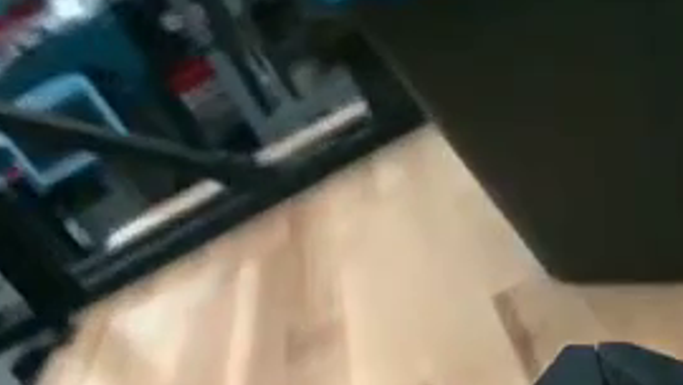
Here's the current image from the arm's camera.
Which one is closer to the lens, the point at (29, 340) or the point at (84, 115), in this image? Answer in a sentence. Of the point at (29, 340) and the point at (84, 115), the shallower in depth is the point at (29, 340).
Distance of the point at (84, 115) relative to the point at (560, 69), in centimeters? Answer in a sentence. Going straight from the point at (560, 69) to the point at (84, 115) covers 253.4 cm.
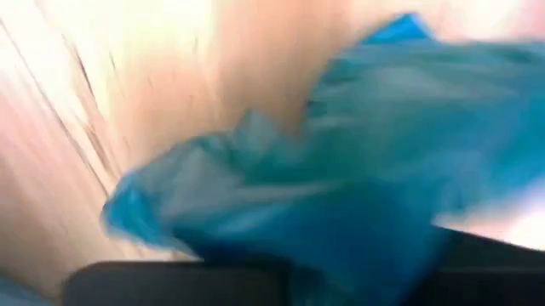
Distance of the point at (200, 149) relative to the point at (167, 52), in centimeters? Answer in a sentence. Going straight from the point at (167, 52) to the point at (200, 149) covers 3.5 cm.
